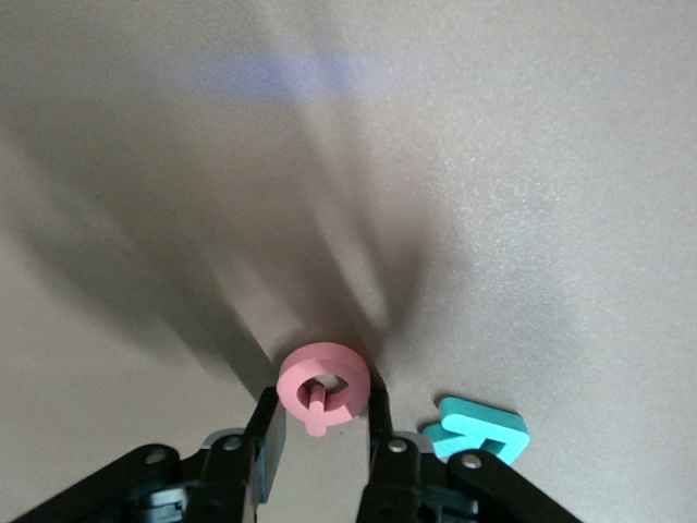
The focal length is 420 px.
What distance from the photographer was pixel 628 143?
0.108 metres

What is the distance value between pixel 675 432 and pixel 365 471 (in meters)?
0.119

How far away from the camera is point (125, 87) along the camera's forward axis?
0.108 metres

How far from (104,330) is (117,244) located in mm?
37

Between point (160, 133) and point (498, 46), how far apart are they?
3.51 inches

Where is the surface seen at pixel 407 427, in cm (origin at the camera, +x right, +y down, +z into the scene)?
(2.2, 6.2, 16.2)

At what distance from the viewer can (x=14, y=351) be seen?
0.507 feet

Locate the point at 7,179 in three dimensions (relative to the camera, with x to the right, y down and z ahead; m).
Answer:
(-0.101, -0.025, 0.122)

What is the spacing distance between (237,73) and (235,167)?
0.079 ft

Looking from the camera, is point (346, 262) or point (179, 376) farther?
point (179, 376)

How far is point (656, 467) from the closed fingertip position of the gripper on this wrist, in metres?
0.131

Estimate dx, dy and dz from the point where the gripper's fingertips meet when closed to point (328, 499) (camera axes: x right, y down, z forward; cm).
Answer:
(0.0, 4.2, 2.3)

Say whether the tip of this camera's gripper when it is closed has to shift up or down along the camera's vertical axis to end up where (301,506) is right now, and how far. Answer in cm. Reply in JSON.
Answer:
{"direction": "down", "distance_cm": 4.7}

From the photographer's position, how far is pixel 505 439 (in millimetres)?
152

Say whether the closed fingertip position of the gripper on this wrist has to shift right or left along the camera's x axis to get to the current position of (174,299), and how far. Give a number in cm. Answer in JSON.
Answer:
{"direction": "left", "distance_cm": 4.8}

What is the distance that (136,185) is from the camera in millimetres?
121

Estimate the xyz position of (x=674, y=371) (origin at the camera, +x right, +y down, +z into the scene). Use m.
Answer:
(0.109, 0.035, 0.142)

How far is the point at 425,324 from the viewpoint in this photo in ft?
0.454

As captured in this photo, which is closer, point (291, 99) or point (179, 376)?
point (291, 99)

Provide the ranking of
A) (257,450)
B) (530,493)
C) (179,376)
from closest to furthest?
1. (530,493)
2. (257,450)
3. (179,376)

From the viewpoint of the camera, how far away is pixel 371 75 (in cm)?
10.4

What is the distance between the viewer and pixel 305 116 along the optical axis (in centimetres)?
10.9

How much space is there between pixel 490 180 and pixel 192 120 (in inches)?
3.22

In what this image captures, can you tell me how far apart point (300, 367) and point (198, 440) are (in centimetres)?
6.8

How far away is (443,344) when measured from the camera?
14.2cm

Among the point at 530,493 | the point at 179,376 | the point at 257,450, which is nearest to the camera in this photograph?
the point at 530,493

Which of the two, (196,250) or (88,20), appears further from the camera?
(196,250)
